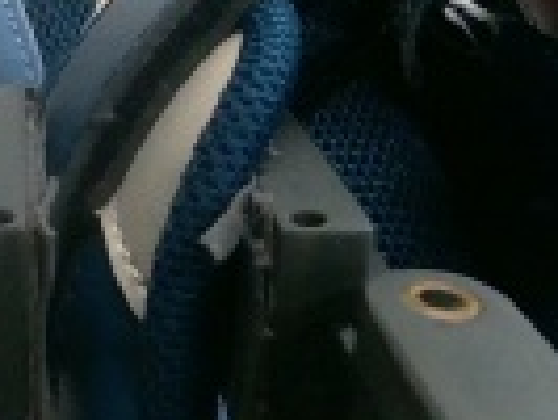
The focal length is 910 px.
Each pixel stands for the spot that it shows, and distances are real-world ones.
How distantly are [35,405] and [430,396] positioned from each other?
37 mm

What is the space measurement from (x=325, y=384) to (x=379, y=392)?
0.013m

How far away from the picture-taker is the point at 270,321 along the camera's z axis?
0.086 m

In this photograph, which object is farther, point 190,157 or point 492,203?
point 492,203

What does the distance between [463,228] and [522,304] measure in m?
0.014

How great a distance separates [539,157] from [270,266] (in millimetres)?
46

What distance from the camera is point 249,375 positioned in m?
0.088

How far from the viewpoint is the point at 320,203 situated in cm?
8.9

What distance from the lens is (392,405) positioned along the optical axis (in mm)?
74

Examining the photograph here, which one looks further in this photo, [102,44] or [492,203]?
[492,203]

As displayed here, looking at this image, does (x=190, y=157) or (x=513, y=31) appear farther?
(x=513, y=31)

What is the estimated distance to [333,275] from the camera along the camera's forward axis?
0.086m

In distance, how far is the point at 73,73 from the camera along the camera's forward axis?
0.099 metres

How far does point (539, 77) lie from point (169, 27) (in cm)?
4.5

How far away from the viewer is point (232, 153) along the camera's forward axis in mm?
92

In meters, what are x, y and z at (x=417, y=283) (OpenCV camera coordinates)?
(0.011, 0.006, 0.083)

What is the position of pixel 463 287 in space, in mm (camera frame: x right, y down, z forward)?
(15, 6, 83)

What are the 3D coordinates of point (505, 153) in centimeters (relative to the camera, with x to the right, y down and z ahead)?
(2.7, -0.7, 12.4)

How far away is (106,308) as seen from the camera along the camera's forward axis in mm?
91

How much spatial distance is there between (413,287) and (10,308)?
3.6 cm

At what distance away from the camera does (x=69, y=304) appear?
92mm
